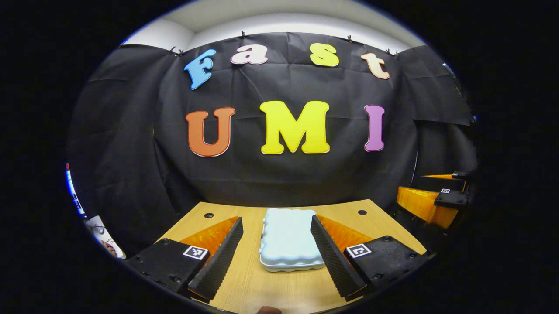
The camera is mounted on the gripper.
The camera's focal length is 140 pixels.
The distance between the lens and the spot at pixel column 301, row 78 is 59 centimetres.
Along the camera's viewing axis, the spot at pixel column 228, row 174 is 68 centimetres out.
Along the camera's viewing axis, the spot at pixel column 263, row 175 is 67 centimetres out.
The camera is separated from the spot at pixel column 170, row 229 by 41 centimetres.
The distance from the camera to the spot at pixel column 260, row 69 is 59 centimetres.
